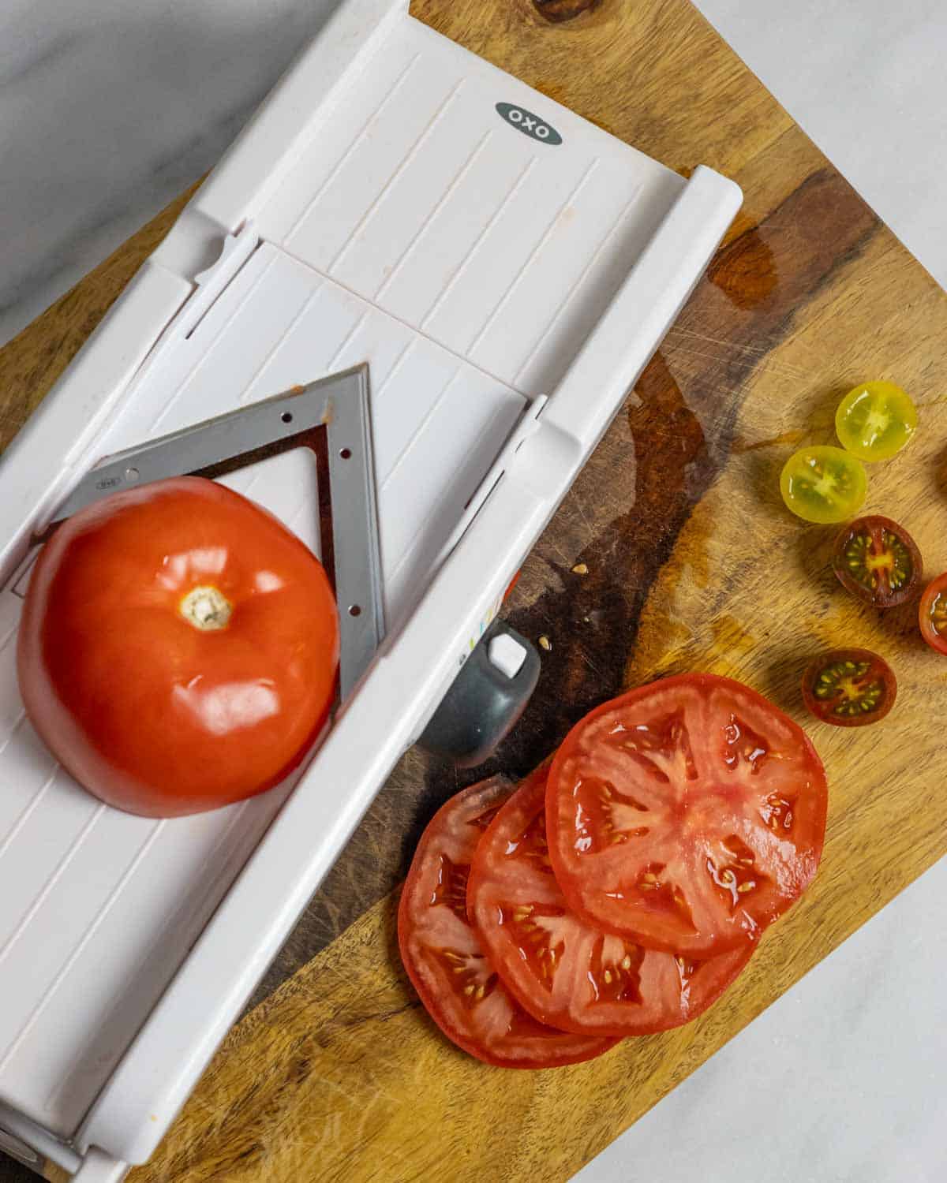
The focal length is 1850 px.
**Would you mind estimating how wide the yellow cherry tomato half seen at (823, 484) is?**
0.022 m

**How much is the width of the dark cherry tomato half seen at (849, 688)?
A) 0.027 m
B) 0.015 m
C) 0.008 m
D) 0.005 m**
A

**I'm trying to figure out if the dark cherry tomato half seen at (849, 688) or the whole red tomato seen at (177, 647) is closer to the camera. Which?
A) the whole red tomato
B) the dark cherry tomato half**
A

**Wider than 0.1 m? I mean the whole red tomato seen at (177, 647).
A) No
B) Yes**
A

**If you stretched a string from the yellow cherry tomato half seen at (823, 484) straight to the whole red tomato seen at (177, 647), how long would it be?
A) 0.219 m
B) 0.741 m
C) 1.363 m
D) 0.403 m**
A

